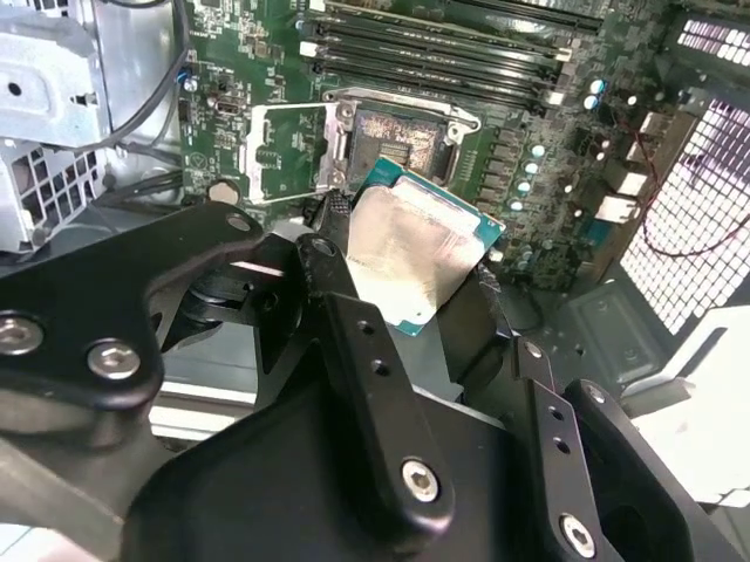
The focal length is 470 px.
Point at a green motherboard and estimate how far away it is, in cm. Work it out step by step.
Location: (498, 98)
Opposite edges: (183, 145), (627, 145)
Size in the image = 627 − 183 = 444 px
True size ≈ 29.3 cm
Depth = focal length × true size / size in the image = 470 × 29.3 / 444 = 31.0 cm
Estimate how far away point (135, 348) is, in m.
0.063
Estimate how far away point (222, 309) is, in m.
0.101
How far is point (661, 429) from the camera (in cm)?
24.8
